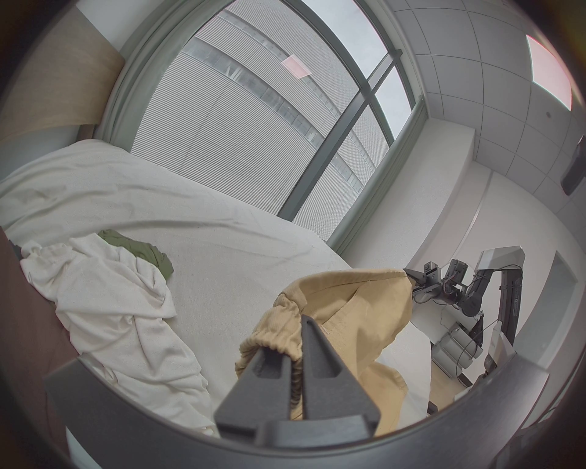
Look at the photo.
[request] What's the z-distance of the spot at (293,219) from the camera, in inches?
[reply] 61.1 inches
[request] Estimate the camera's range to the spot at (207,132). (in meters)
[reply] 0.873 meters
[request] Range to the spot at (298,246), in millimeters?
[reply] 913 millimeters
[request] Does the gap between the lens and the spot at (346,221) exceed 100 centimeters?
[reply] Yep
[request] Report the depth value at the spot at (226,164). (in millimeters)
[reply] 1054 millimeters
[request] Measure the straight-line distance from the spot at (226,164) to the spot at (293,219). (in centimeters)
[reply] 79.3 centimeters
